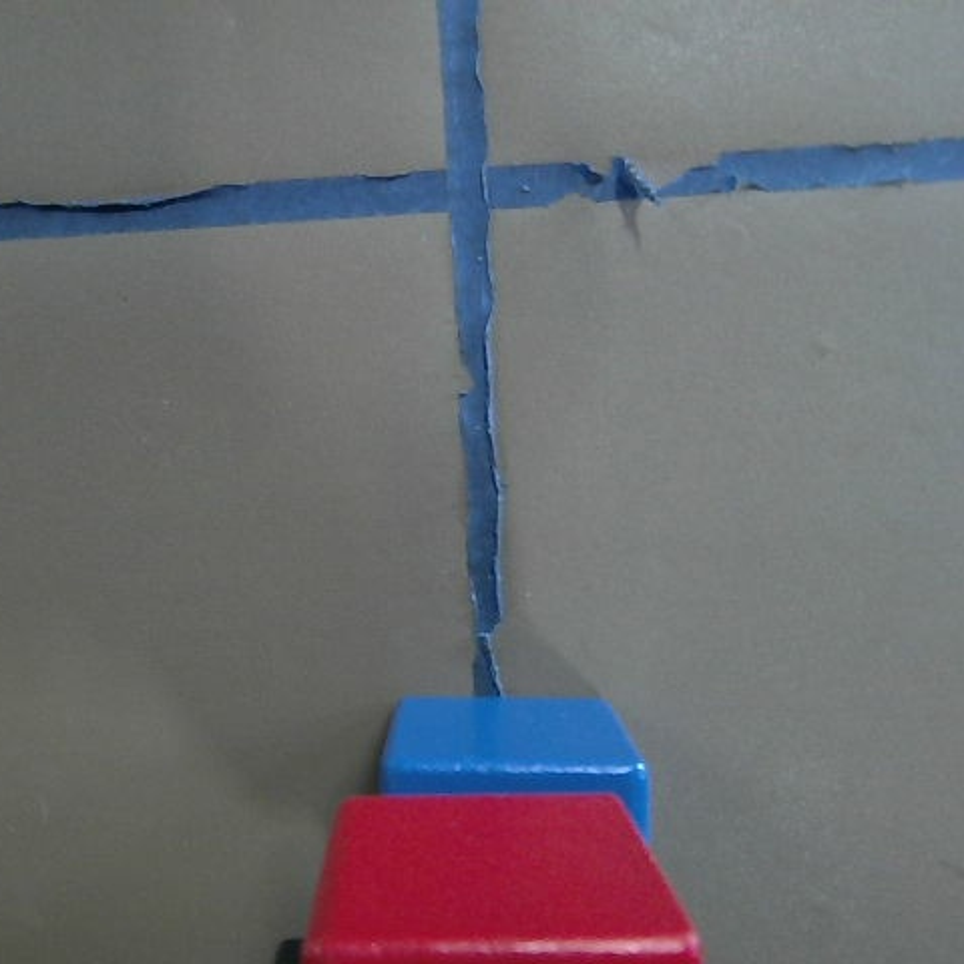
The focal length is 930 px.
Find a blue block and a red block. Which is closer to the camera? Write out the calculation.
Blue block: at (422, 762), depth ≈ 17.3 cm
Red block: at (543, 878), depth ≈ 13.5 cm
Comparison: 13.5 < 17.3
Answer: red block
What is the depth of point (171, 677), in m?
0.225
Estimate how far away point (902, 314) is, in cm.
21.7
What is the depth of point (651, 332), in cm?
21.9
